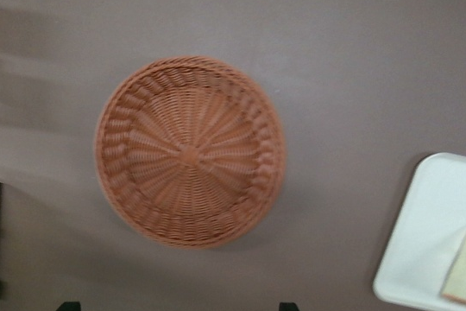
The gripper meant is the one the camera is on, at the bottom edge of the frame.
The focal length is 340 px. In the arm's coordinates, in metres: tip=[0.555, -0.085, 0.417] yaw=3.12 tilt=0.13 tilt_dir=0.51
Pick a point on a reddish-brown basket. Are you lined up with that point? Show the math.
Reddish-brown basket: at (189, 151)
Where the gripper would land: (225, 176)
Gap right in the image ≈ -0.058 m
Gap up in the image ≈ 0.041 m
Image right, in the arm's axes = (cos(yaw), sin(yaw)) = (cos(3.12), sin(3.12)) = (-1.000, 0.022)
Image up, in the arm's axes = (-sin(yaw), cos(yaw)) = (-0.022, -1.000)
Move = gap right * image right + gap up * image up = -0.058 * (-1.000, 0.022) + 0.041 * (-0.022, -1.000) = (0.057, -0.042) m
Target = tip + move = (0.555, -0.085) + (0.057, -0.042) = (0.612, -0.127) m
Distance to move = sqrt(0.057^2 + (-0.042)^2) = 0.071 m
Lined up (within 0.02 m)? 0.071 >= 0.02, so no
